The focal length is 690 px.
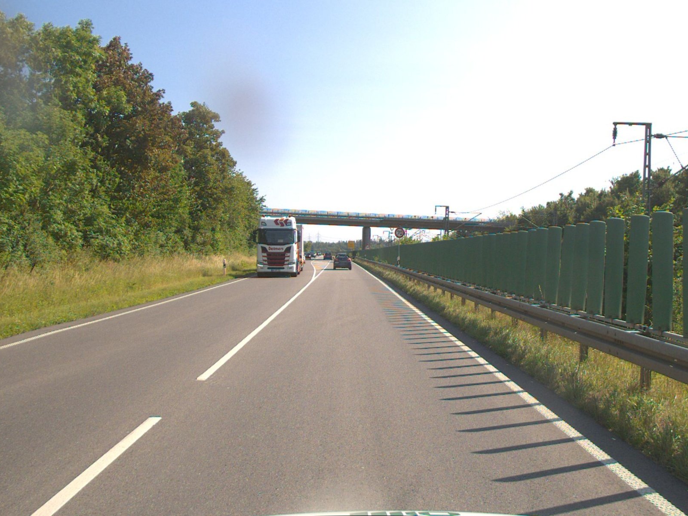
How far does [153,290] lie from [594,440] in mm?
22883

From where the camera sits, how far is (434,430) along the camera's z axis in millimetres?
6042

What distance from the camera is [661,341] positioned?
21.0 ft

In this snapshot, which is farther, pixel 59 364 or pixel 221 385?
pixel 59 364

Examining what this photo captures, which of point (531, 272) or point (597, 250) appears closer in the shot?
point (597, 250)

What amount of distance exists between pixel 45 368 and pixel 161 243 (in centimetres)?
3164

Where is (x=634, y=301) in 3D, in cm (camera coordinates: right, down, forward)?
(333, 48, 787)

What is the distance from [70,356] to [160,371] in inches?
84.7

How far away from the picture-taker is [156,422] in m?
6.28

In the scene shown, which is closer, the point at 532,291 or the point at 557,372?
the point at 557,372

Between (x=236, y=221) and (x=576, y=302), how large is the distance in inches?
2368

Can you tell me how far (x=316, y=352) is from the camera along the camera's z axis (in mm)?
10677

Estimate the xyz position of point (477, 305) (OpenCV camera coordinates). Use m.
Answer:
(3.37, 1.13, 17.42)

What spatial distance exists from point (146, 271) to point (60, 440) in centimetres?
2556

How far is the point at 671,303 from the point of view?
282 inches

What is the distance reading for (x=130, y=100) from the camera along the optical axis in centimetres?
3348

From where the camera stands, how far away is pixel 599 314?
8.97m

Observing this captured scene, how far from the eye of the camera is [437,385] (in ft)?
26.6

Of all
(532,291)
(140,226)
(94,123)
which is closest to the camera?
(532,291)

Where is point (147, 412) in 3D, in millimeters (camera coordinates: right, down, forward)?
(-1874, 1403, 6711)

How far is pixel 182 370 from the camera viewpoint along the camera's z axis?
9.07 meters

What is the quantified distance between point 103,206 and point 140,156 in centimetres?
293

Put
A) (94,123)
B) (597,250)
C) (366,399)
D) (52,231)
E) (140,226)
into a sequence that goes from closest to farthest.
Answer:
(366,399) < (597,250) < (52,231) < (94,123) < (140,226)
